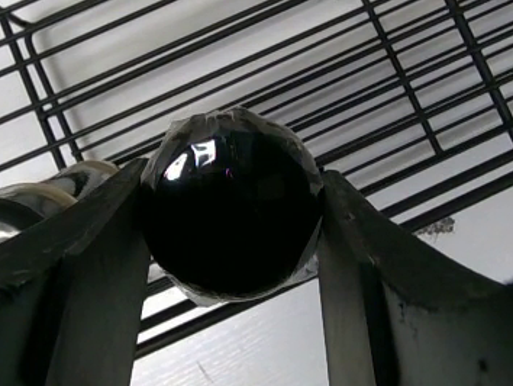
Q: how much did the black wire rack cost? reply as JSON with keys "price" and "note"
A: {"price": null, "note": "can't tell the price from the photo"}
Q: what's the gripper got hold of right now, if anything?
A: a round, shiny black-topped object
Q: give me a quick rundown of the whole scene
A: Two dark gripper fingers are closed around a round object with a glossy black top and a clear, faceted-looking edge. Behind it is a black wire rack over a pale surface, with some shiny round items partly visible at the left. There's also a small dark mark on the pale surface at the right.
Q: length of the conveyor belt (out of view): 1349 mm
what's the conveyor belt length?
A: The conveyor belt is 1349 mm long.
